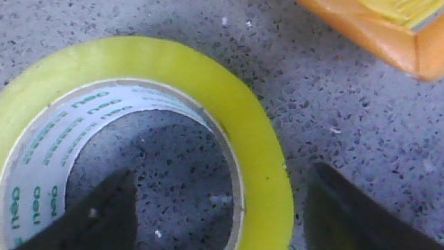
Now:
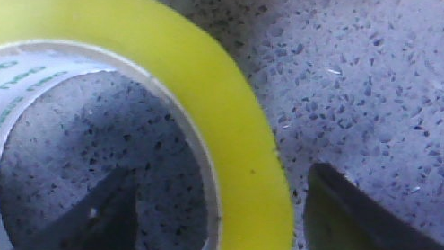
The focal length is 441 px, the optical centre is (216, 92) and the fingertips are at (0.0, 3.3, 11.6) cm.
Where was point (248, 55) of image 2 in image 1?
[267, 106]
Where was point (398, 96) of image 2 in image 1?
[380, 146]
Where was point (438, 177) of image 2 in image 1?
[410, 212]
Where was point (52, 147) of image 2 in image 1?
[110, 165]
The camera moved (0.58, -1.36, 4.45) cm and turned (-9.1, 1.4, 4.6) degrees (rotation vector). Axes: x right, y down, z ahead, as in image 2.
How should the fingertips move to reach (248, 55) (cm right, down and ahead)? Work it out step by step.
In image 1: (267, 106)
Lens distortion: small
Corrected for the turn = (267, 106) rotated by (9.1, -1.4, -4.6) degrees = (255, 32)
Disparity in y = 32 - 55 = -23 px
Pixels from centre = 32 - 92 = -60 px
Depth = (focal length · move down - pixels from centre · move ahead) / disparity = (441 · (-1.36) - (-60) · 4.45) / (-23) = (-599.76 - (-267)) / (-23) = -332.76 / (-23) = 14.5 cm
Right of the camera = (x - centre x) · depth / focal length = (248 - 216) · 14.5 / 441 = 1.1 cm
Down from the camera = (y - centre y) · depth / focal length = (55 - 92) · 14.5 / 441 = -1.2 cm
Offset = (right, down, depth) - fingertips = (1.1, -1.2, 14.5) - (0.0, 3.3, 11.6) = (1.1, -4.5, 2.9) cm
Between the fingers? no
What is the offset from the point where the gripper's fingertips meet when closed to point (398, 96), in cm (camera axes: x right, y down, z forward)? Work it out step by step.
In image 1: (380, 146)
Lens distortion: small
Corrected for the turn = (380, 146) rotated by (9.1, -1.4, -4.6) degrees = (368, 63)
Disparity in y = 63 - 96 = -33 px
Pixels from centre = 63 - 92 = -29 px
Depth = (focal length · move down - pixels from centre · move ahead) / disparity = (441 · (-1.36) - (-29) · 4.45) / (-33) = (-599.76 - (-129.05)) / (-33) = -470.71 / (-33) = 14.3 cm
Right of the camera = (x - centre x) · depth / focal length = (398 - 216) · 14.3 / 441 = 5.9 cm
Down from the camera = (y - centre y) · depth / focal length = (96 - 92) · 14.3 / 441 = 0.1 cm
Offset = (right, down, depth) - fingertips = (5.9, 0.1, 14.3) - (0.0, 3.3, 11.6) = (5.9, -3.2, 2.7) cm
Between the fingers? no
